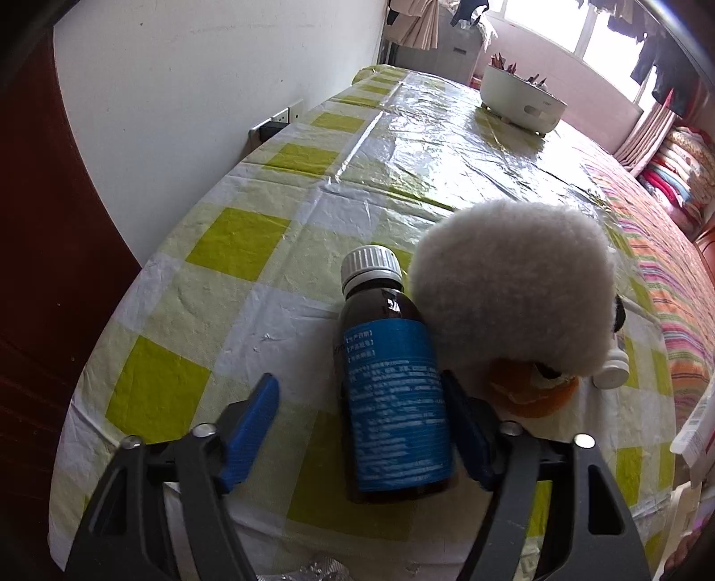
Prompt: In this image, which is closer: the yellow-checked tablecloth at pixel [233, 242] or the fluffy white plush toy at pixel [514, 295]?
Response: the fluffy white plush toy

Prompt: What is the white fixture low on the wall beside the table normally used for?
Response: It is used to plug in electrical devices.

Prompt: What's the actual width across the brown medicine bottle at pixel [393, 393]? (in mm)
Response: ~39 millimetres

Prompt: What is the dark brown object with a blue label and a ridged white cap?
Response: A bottle

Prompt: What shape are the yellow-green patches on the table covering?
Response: Squares or rectangles

